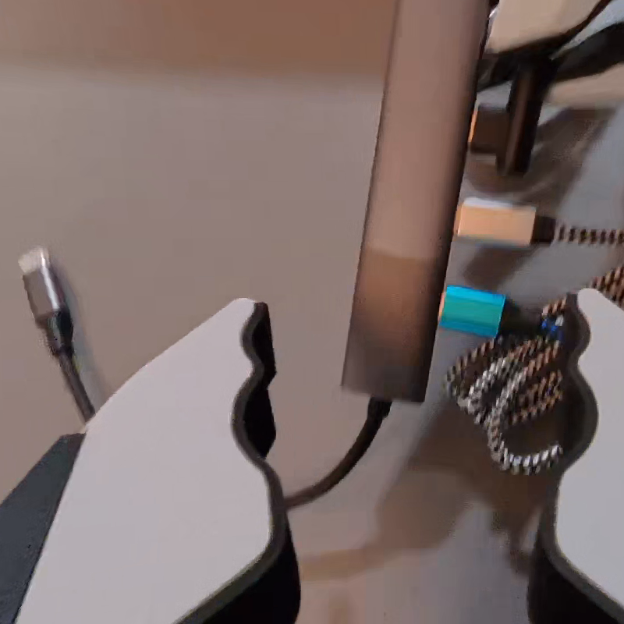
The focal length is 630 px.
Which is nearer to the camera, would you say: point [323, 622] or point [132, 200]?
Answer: Point [323, 622]
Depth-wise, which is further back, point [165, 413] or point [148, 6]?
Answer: Point [148, 6]
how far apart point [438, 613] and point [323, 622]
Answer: 3 centimetres
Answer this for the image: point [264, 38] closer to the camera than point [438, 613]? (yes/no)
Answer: No
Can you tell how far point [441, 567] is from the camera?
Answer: 16 centimetres
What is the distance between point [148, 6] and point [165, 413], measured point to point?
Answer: 23 centimetres
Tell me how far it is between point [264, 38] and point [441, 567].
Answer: 19 centimetres
